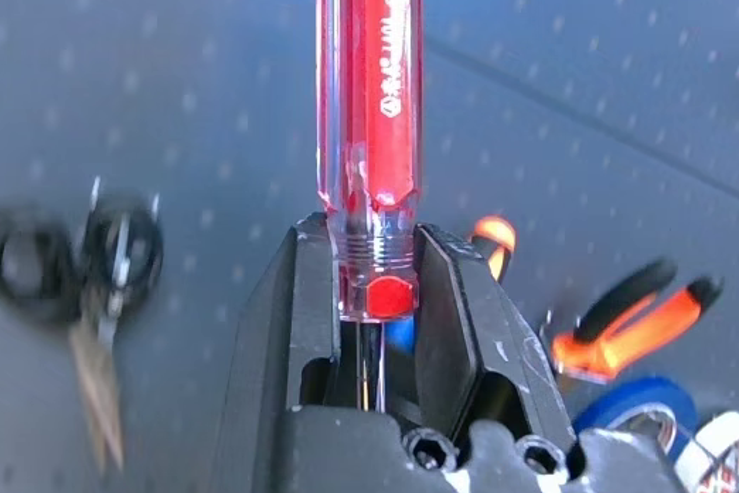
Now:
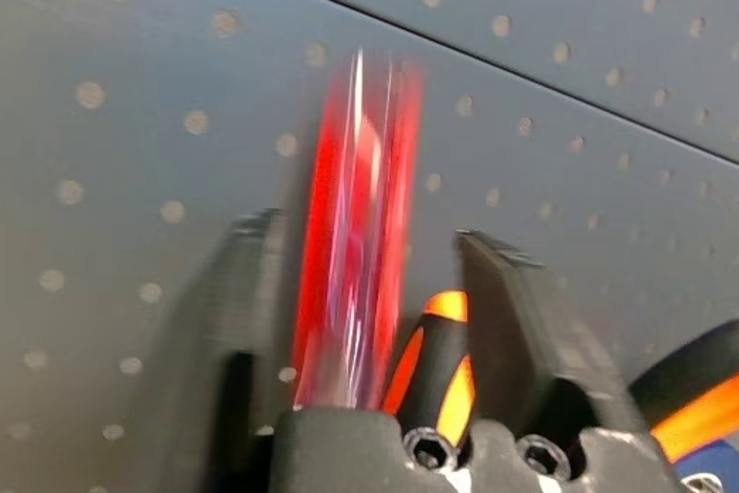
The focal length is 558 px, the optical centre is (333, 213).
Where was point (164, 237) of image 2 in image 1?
hidden
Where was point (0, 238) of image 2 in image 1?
[272, 163]
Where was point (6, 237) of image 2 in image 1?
[275, 162]
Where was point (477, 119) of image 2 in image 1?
[531, 126]
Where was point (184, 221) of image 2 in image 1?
hidden
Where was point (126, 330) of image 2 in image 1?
hidden
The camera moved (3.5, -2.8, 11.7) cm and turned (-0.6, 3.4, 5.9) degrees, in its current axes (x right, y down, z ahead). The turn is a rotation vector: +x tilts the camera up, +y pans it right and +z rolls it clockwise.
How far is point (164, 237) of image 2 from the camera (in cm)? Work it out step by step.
Same point in image 1: hidden, so can't triangulate
Estimated depth ~ 14.6 cm
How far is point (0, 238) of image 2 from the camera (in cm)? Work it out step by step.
Same point in image 1: (272, 163)
Lens distortion: small
With the camera's turn undone = (272, 163) rotated by (0.6, -3.4, -5.9) degrees = (233, 165)
Disparity in x = 233 - 0 = 233 px
Pixels from centre = 233 - 333 = -100 px
Depth = (focal length * move right - pixels from centre * move ahead) / disparity = (558 * 3.5 - (-100) * 11.7) / 233 = (1953 - (-1170)) / 233 = 3123 / 233 = 13.4 cm
